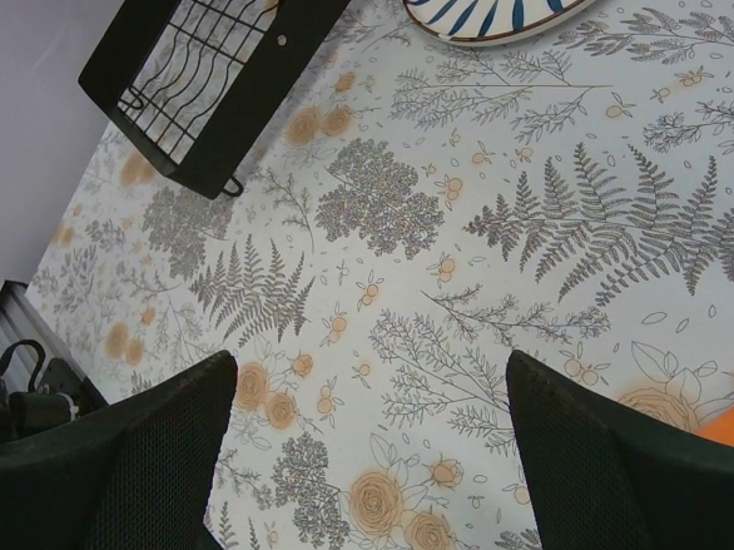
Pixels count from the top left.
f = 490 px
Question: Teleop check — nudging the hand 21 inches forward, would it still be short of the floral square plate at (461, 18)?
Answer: nope

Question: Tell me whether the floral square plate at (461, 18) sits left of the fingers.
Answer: nope

